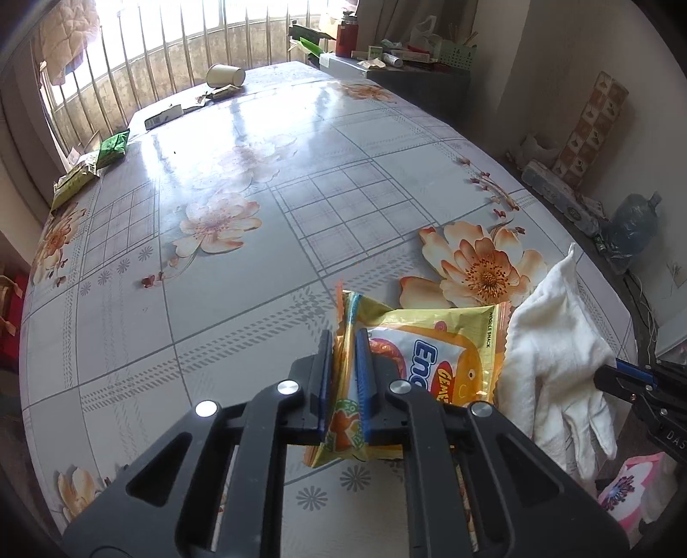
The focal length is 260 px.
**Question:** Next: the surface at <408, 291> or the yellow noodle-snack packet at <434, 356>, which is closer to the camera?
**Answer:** The yellow noodle-snack packet at <434, 356>

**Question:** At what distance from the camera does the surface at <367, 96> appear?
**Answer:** 13.0 inches

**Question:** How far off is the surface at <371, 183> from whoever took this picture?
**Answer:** 8.3 inches

